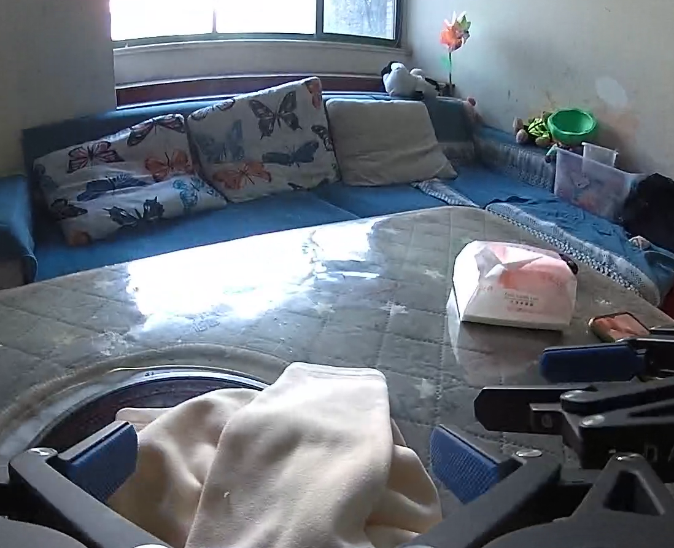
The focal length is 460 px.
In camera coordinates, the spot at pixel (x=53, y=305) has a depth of 0.42 metres.
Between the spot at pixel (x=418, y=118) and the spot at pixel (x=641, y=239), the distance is 1.23 metres.
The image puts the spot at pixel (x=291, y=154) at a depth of 1.90 metres.
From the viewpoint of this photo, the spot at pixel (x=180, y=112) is 1.74 metres away.
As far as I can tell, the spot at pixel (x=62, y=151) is 1.44 metres from the camera.
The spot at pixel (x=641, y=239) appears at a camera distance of 1.60 metres.
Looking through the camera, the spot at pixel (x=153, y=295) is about 0.45 metres away.
